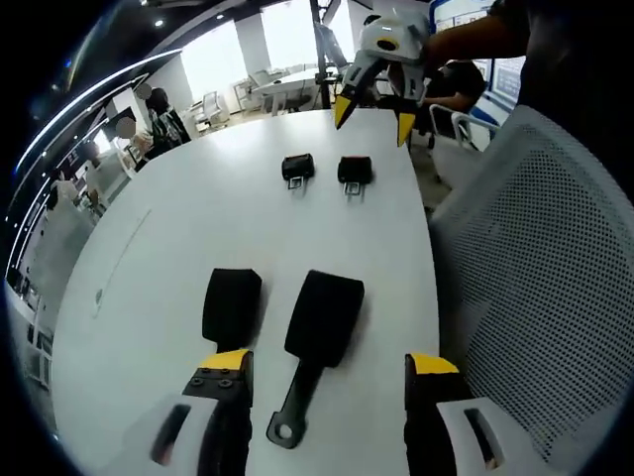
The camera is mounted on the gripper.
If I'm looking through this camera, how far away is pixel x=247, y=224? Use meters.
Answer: Around 0.260 m
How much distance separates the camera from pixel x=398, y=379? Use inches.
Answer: Around 5.5 in
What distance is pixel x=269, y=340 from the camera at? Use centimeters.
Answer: Around 17.2 cm
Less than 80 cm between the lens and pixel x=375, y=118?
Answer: Yes
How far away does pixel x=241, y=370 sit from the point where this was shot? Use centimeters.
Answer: Around 8.0 cm
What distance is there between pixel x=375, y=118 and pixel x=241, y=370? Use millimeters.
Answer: Around 550 mm
